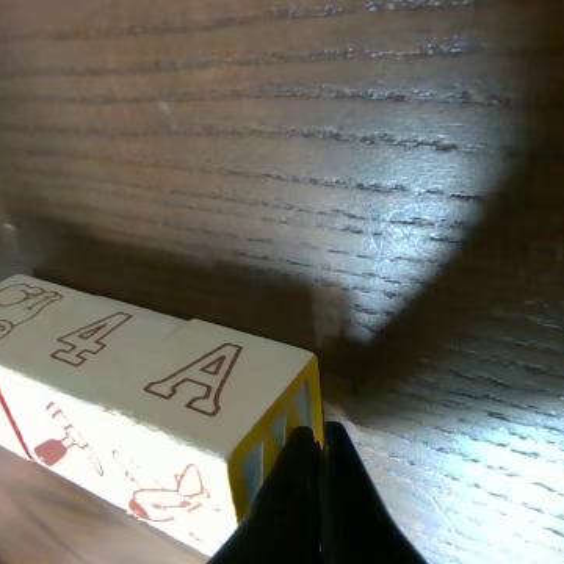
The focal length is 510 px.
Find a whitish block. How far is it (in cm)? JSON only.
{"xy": [149, 401], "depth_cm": 8.8}
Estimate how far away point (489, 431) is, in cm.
8.5
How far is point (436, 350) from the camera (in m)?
0.082
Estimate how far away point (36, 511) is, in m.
0.250
